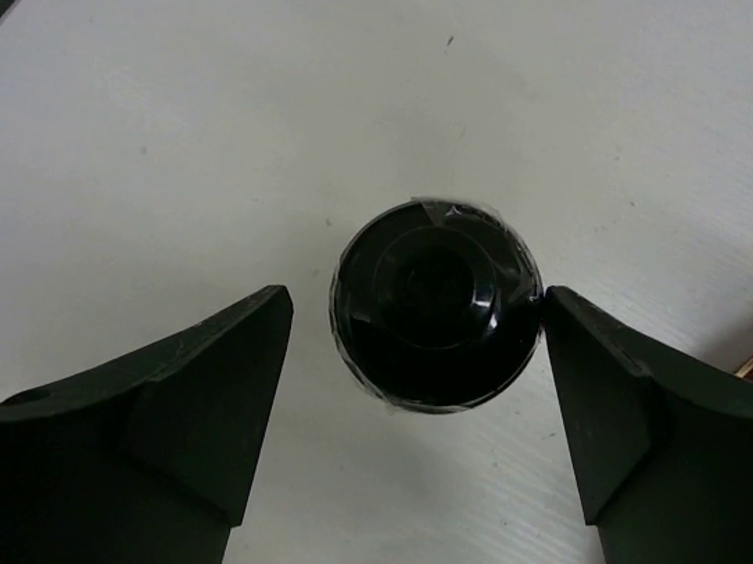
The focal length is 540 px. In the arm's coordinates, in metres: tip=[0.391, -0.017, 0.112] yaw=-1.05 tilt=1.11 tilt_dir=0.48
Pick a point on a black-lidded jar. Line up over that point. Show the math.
Black-lidded jar: pixel (437, 290)
Going straight down, the gripper lands at: (415, 299)
Error right in the picture ≈ 0.006 m
Error up in the picture ≈ 0.001 m
Picture right, in the arm's axes = (cos(yaw), sin(yaw)) = (cos(-1.05), sin(-1.05)) = (0.498, -0.867)
Picture up, in the arm's axes = (-sin(yaw), cos(yaw)) = (0.867, 0.498)
Move = error right × picture right + error up × picture up = 0.006 × (0.498, -0.867) + 0.001 × (0.867, 0.498) = (0.004, -0.005) m
Target = tip + move = (0.391, -0.017) + (0.004, -0.005) = (0.395, -0.022) m
Distance to move = √(0.004² + (-0.005)²) = 0.006 m
Lined up before moving (within 0.02 m)? 0.006 < 0.02, so yes
